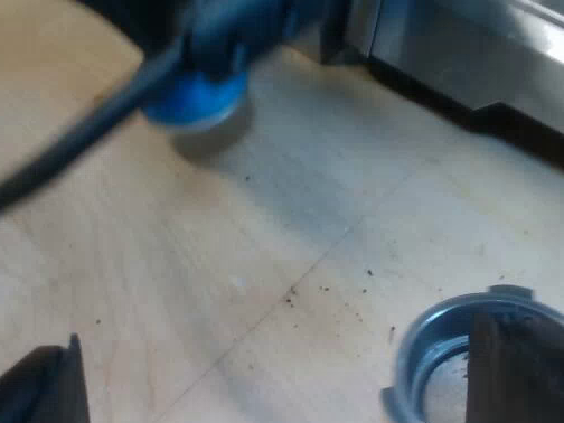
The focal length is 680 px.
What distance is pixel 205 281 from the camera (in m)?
0.268

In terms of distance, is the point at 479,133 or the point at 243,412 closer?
the point at 243,412

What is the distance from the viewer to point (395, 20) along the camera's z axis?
297 mm

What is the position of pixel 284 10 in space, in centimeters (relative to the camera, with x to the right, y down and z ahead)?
(0.1, -6.3, 22.1)

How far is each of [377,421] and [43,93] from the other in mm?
234

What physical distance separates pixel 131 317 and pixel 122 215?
2.04 inches

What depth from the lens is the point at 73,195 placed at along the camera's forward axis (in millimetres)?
303

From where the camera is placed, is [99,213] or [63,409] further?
[99,213]

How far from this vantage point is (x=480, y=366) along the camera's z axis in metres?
0.107

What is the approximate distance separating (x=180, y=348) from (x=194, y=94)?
0.103 meters

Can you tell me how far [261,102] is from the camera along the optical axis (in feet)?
1.083

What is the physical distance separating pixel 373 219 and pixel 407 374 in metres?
0.084

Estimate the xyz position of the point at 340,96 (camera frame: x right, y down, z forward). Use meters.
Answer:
(0.028, -0.054, 0.327)

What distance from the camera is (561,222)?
27.2 cm

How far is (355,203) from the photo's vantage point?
0.287 m

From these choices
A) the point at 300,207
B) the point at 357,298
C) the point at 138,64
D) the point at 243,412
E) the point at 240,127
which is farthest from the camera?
the point at 138,64

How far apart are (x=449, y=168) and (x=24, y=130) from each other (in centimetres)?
20.0

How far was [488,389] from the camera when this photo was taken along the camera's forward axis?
4.08 inches

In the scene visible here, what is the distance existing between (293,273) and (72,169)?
0.389ft

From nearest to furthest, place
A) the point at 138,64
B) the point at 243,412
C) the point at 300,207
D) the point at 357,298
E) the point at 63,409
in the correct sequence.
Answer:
1. the point at 63,409
2. the point at 243,412
3. the point at 357,298
4. the point at 300,207
5. the point at 138,64

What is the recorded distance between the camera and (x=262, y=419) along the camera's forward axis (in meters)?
0.231

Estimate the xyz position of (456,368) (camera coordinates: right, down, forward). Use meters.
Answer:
(0.060, 0.054, 0.236)

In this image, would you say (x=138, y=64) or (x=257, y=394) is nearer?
(x=257, y=394)
